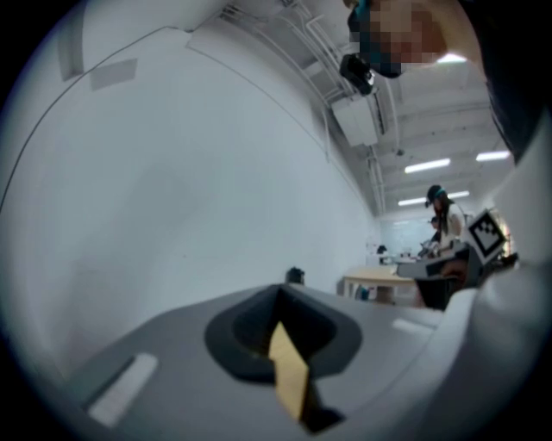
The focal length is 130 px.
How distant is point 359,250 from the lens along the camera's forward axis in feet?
6.93

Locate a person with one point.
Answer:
[442, 220]

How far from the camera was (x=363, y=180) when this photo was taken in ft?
11.99

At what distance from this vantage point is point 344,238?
147.6 centimetres

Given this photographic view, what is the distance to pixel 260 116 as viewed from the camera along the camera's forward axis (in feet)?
2.21

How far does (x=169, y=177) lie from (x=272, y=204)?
0.47m

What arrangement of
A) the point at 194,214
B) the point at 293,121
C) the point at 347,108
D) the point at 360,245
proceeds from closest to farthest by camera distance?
1. the point at 194,214
2. the point at 293,121
3. the point at 347,108
4. the point at 360,245

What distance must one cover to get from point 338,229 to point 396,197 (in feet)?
16.47

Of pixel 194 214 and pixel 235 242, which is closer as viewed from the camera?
pixel 194 214

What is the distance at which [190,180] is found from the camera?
0.39m

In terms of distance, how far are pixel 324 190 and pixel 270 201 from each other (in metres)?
0.74

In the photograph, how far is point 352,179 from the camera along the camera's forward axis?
242.7cm

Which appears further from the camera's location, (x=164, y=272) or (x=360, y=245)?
(x=360, y=245)

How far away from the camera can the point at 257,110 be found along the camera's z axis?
2.182 feet

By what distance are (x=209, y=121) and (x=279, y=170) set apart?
0.44 m

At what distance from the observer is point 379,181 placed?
2764 millimetres

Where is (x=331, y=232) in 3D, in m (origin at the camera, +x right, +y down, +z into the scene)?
(0.524, 0.112, 1.185)

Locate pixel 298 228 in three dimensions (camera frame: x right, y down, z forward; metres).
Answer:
(0.138, 0.052, 0.805)
